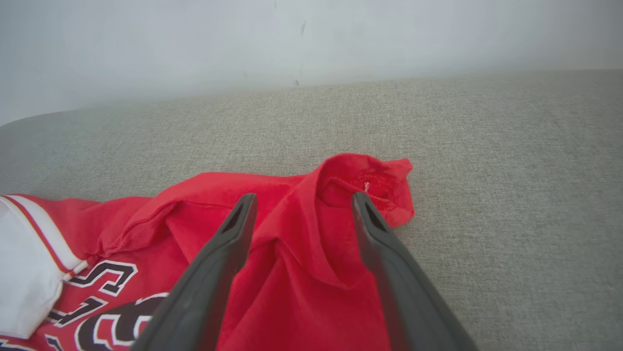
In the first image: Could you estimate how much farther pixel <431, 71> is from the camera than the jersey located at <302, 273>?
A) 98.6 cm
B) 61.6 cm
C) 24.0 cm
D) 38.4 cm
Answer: C
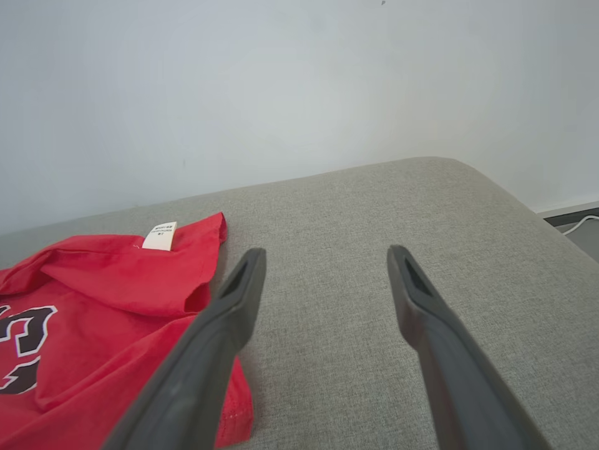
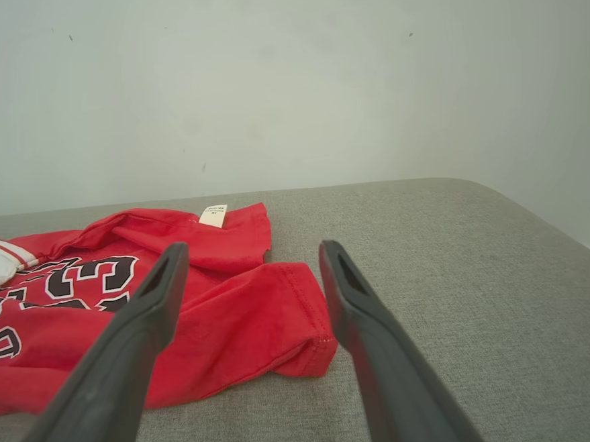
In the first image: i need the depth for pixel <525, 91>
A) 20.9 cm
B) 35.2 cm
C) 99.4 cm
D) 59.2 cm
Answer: A
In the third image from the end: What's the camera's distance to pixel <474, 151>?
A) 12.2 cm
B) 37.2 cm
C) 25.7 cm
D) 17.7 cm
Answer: D
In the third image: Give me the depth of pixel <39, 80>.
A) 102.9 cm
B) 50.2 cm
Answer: B
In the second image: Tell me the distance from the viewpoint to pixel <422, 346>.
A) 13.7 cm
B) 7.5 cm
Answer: B
